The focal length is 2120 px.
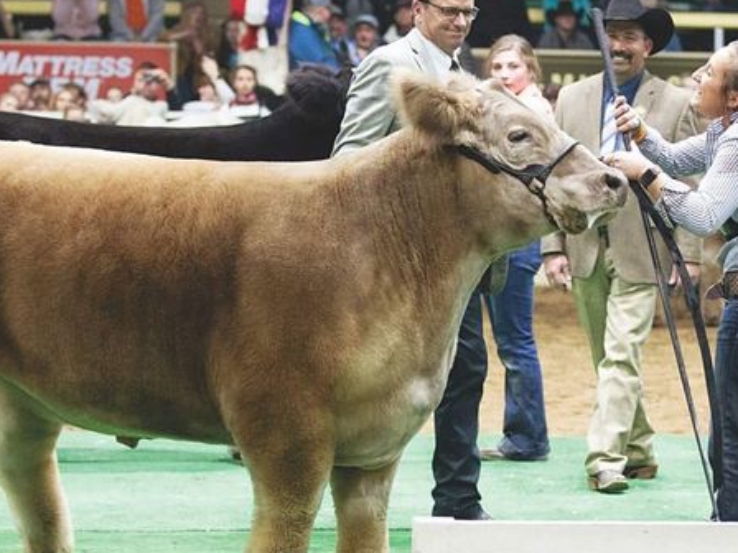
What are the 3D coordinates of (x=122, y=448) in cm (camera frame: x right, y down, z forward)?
(-134, 93, 1149)

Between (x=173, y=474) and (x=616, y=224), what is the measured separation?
2.53 meters

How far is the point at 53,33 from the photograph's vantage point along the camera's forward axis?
22608 millimetres

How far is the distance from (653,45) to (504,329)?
6.16ft

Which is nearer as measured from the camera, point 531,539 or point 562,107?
point 531,539

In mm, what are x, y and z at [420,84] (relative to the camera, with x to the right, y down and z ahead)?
(171, -631, 6961)

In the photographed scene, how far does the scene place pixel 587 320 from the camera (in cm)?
1070

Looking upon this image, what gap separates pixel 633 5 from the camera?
393 inches

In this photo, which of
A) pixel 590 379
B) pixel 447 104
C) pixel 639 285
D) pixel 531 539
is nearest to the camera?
pixel 531 539

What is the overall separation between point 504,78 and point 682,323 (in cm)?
918

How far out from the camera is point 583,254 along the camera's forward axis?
10457 mm

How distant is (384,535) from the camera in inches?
282

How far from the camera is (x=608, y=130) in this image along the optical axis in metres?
8.86

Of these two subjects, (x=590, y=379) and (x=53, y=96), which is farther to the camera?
(x=53, y=96)

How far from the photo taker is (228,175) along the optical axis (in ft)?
23.5

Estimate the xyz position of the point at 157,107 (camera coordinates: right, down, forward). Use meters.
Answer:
(-1.79, -1.42, 17.85)

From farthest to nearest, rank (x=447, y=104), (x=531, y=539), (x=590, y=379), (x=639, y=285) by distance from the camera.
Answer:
(x=590, y=379), (x=639, y=285), (x=447, y=104), (x=531, y=539)

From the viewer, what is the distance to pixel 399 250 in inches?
275

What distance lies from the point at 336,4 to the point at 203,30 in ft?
9.43

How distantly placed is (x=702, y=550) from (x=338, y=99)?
16.7 ft

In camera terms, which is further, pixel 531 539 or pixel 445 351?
pixel 445 351

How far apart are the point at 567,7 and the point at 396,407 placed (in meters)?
15.9

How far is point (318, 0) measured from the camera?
814 inches
